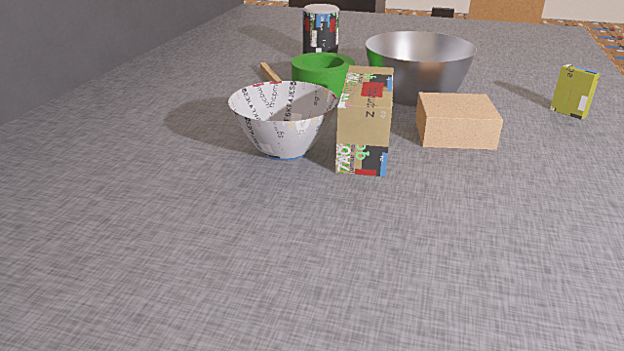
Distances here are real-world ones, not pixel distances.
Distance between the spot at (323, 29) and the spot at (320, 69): 6.6 inches
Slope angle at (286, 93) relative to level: 67 degrees
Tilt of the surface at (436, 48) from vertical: 15 degrees
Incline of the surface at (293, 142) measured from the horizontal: 61 degrees
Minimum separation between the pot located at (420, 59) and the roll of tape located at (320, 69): 0.9 inches
